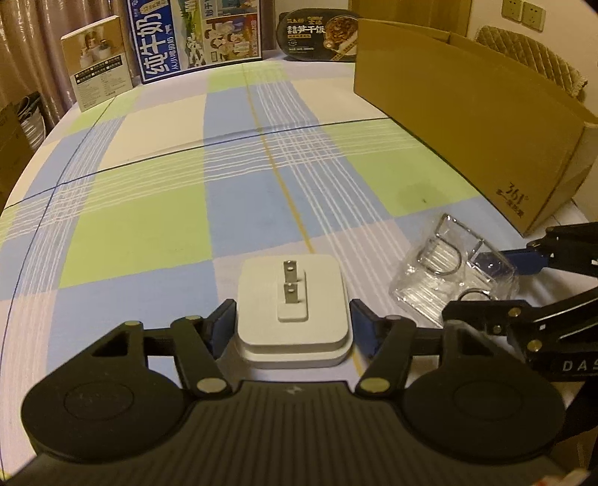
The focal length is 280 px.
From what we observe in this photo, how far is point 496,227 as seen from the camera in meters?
0.21

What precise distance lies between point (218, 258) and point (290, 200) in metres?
0.08

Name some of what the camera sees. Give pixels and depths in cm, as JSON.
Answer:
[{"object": "plug", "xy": [293, 295], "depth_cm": 13.2}, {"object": "table", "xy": [149, 224], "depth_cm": 22.0}, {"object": "box", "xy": [467, 142], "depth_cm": 23.7}]

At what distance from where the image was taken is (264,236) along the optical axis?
209 millimetres

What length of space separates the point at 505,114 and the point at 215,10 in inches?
21.75

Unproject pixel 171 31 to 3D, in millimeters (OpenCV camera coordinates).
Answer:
(-253, -425, 419)

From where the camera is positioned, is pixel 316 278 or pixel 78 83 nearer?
pixel 316 278

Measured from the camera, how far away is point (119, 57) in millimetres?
406

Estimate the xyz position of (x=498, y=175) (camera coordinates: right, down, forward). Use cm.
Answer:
(19.9, -6.0, 21.2)

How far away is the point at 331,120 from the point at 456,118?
16.0 centimetres

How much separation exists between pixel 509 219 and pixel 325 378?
230mm

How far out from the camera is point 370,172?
0.864 ft

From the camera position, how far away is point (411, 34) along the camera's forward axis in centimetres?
23.5

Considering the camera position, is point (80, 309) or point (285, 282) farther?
point (80, 309)

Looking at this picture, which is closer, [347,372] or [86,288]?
[347,372]

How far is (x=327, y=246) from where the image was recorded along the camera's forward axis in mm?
203

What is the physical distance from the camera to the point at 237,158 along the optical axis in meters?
0.28

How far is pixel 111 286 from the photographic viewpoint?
17.8 cm
